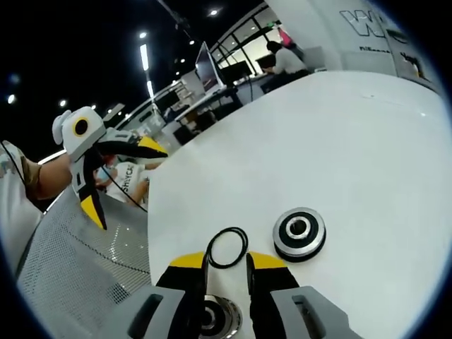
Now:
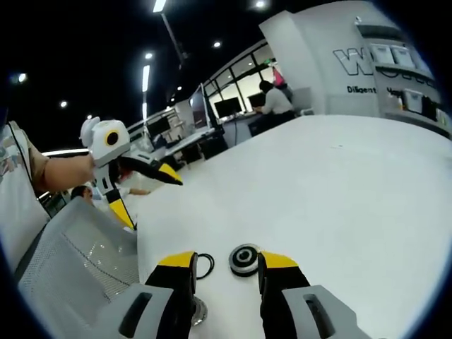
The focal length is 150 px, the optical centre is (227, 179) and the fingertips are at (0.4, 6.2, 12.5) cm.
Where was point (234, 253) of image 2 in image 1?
[280, 226]
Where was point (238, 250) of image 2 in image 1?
[285, 221]
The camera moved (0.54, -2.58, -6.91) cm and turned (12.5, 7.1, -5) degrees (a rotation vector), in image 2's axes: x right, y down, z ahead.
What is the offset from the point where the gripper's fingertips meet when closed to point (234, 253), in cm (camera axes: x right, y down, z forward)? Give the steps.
Same point in image 1: (280, 226)
Lens distortion: too large to triangulate
Depth by eye: about 17.1 cm
Right of the camera: about 0.8 cm
Down from the camera: about 9.4 cm
From the fingertips = (right, down, depth) - fingertips = (0.8, 9.4, 17.1) - (0.4, 6.2, 12.5) = (0.4, 3.2, 4.6) cm
Between the fingers? no
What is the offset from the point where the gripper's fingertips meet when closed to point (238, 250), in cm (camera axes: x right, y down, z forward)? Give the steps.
Same point in image 1: (285, 221)
Lens distortion: too large to triangulate
Depth by eye: about 17.4 cm
Right of the camera: about 1.3 cm
Down from the camera: about 9.0 cm
From the fingertips = (right, down, depth) - fingertips = (1.3, 9.0, 17.4) - (0.4, 6.2, 12.5) = (0.9, 2.8, 4.9) cm
Between the fingers? no
